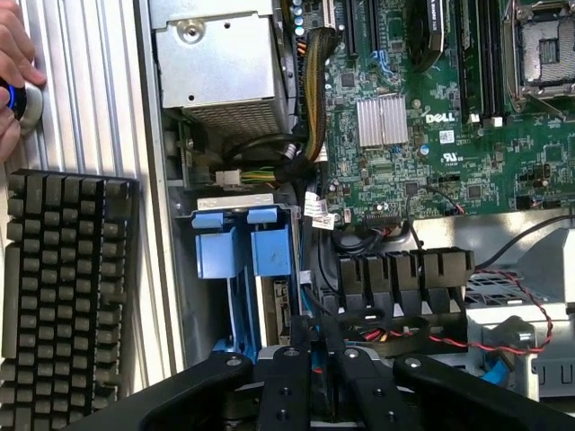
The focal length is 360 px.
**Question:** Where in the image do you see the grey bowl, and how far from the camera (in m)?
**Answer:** I can't tell, because I don't see any grey bowl.

**Question:** Locate the worktop and estimate the distance from the camera (m).
**Answer:** 91,91, 0.37 m

**Question:** Could you estimate how far point 563,299 is from the camera? (in m)
**Answer:** About 0.25 m.

**Question:** Do you have the keyboard in sight?
**Answer:** Yes.

